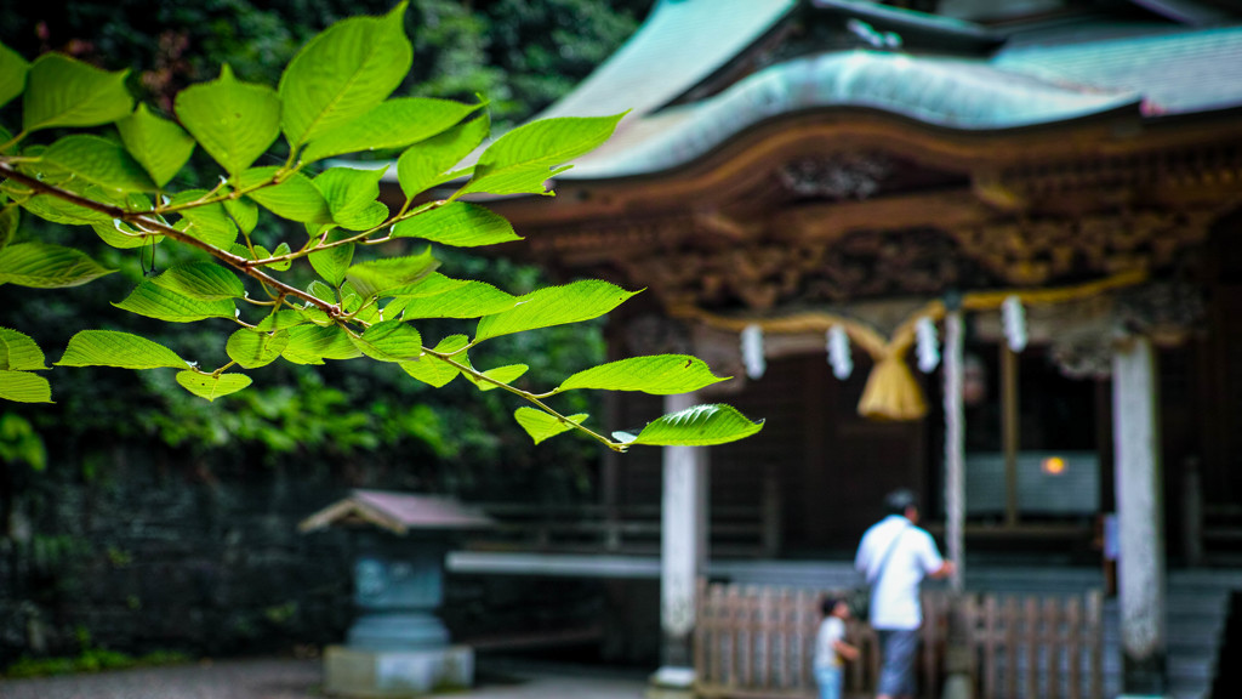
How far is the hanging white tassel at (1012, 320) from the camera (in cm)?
773.4
